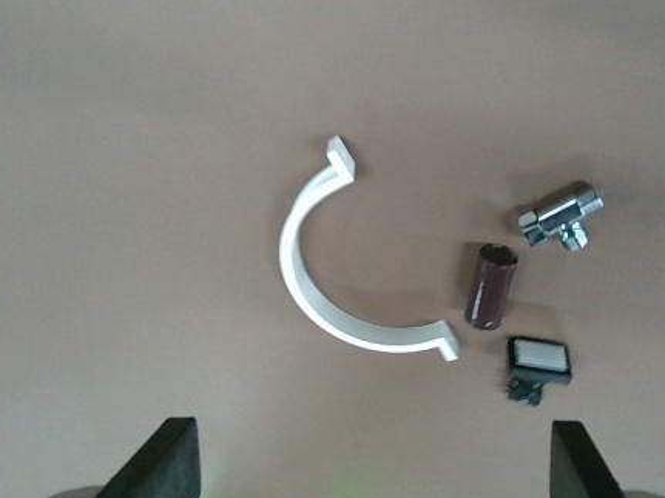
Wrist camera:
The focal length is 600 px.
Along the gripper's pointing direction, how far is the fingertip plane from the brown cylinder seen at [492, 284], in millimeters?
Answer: 278 mm
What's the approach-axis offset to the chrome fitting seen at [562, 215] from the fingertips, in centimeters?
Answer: 26.1 cm
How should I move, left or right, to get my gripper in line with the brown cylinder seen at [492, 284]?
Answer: right
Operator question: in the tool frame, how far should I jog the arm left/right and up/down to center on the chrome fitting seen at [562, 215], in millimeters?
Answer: right: 115 mm / up: 48 mm
